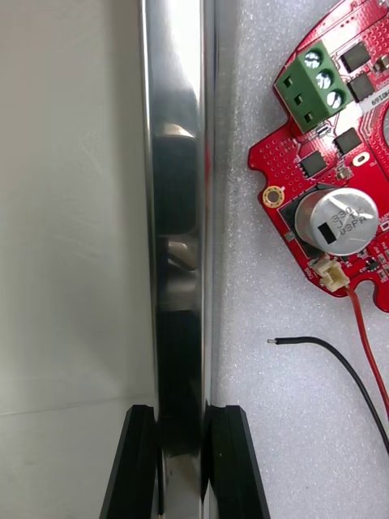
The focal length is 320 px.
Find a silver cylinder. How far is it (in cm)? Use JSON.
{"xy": [344, 220], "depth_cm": 7.5}
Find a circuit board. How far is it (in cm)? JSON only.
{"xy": [354, 144], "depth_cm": 8.5}
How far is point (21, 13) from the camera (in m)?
0.078
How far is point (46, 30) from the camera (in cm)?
8.0
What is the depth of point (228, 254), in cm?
9.8
